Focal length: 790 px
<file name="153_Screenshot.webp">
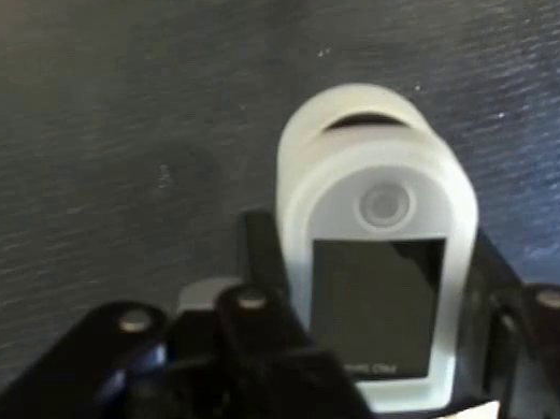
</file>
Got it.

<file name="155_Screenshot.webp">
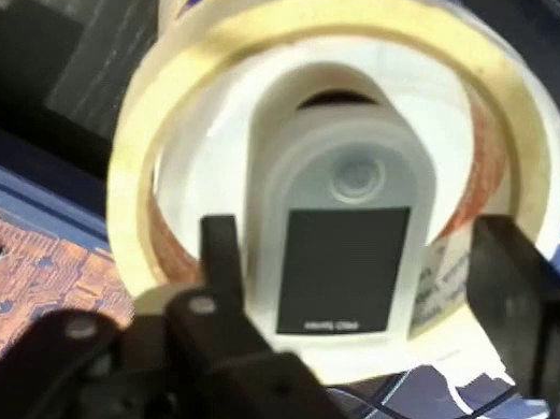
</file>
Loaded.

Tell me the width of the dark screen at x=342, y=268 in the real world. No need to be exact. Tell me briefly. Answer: In reality, the dark screen at x=342, y=268 is 26 mm wide.
